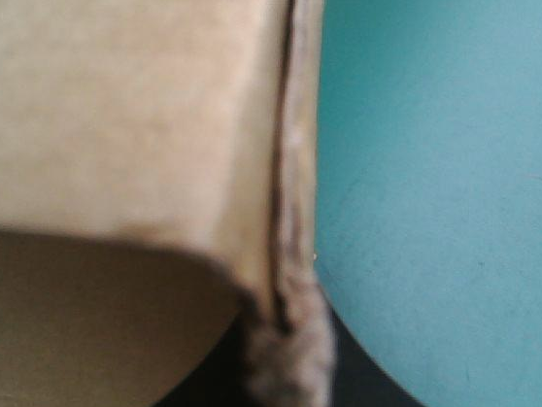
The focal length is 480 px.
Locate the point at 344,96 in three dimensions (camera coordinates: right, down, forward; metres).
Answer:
(0.046, -0.067, 0.300)

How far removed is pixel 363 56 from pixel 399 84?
32 millimetres

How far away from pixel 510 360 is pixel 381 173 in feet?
0.376

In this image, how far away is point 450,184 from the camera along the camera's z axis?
0.872ft

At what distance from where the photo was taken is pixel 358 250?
0.261 meters

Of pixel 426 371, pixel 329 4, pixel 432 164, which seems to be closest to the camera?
pixel 426 371

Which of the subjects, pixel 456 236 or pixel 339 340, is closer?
pixel 339 340

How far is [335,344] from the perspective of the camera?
0.092 m

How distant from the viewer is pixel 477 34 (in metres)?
0.300

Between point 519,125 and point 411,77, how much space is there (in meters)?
0.069

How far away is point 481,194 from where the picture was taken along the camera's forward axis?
260 mm

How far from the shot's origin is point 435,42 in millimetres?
303

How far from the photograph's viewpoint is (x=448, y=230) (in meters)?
0.256

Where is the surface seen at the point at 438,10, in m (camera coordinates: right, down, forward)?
(0.110, -0.127, 0.313)

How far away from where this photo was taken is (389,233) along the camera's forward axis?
0.858ft

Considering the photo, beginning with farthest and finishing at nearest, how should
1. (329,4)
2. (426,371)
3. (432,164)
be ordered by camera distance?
(329,4) → (432,164) → (426,371)

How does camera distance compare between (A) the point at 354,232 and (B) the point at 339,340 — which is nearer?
(B) the point at 339,340

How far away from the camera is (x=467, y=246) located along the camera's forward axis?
0.825 feet

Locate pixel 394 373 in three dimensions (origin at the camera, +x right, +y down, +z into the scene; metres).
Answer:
(0.060, 0.083, 0.236)

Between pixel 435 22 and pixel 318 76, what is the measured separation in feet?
0.276

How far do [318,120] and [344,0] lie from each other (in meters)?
0.097

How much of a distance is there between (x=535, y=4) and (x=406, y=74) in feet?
0.312

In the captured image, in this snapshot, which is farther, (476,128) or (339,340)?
(476,128)
